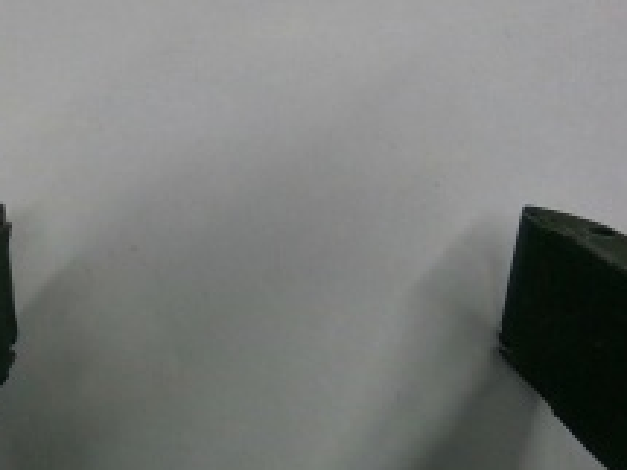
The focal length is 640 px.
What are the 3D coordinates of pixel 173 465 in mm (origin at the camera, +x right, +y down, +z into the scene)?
(-23, 37, 102)

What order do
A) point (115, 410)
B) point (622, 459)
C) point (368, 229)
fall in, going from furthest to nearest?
point (368, 229) > point (115, 410) > point (622, 459)

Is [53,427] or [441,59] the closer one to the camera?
[53,427]

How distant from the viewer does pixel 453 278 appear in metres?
0.117

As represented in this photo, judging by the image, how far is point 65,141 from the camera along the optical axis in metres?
0.121

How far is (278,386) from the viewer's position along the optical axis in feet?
0.360

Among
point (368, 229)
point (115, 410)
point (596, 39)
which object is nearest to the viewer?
point (115, 410)

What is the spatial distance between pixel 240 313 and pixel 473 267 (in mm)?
41

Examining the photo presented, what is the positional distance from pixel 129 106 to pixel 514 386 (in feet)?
0.285

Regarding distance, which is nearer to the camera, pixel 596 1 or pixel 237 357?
pixel 237 357

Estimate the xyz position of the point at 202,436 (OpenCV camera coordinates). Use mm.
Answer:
(-18, 33, 105)

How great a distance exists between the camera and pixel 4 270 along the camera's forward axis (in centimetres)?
8.5

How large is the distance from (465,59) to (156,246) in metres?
0.079

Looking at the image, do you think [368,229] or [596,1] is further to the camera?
[596,1]

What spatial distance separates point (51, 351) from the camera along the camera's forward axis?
105mm

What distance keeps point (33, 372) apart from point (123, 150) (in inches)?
1.83

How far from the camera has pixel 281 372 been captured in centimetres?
11.1

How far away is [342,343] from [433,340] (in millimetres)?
15

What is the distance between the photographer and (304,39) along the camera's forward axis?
14.0cm

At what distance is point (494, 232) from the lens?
0.115 meters

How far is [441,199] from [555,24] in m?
0.055

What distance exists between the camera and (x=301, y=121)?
13.2cm

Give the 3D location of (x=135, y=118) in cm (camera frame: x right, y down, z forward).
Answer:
(-3.7, -2.4, 12.6)
